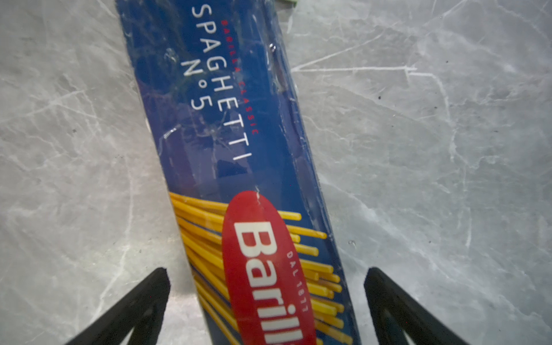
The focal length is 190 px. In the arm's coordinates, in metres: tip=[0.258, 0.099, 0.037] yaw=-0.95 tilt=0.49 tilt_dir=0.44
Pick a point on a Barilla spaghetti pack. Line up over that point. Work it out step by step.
Barilla spaghetti pack: pixel (208, 54)
Spot straight below the gripper: (267, 277)
Error right in the image ≈ -0.027 m
Error up in the image ≈ 0.097 m
Image right, in the arm's axes = (cos(yaw), sin(yaw)) = (cos(-0.95), sin(-0.95)) = (0.582, -0.813)
Image up, in the arm's axes = (-sin(yaw), cos(yaw)) = (0.813, 0.582)
Move = error right × image right + error up × image up = -0.027 × (0.582, -0.813) + 0.097 × (0.813, 0.582) = (0.063, 0.078) m
New position = tip + move = (0.258, 0.099) + (0.063, 0.078) = (0.321, 0.177) m
Length of the move = √(0.063² + 0.078²) = 0.100 m
Lined up to begin with (within 0.02 m)? 0.100 ≥ 0.02, so no
